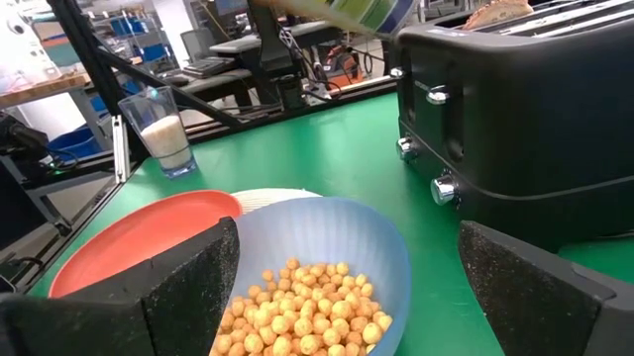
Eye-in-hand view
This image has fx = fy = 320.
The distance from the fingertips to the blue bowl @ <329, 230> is 16.9 cm.
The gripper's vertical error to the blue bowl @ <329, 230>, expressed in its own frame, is 8.2 cm down.
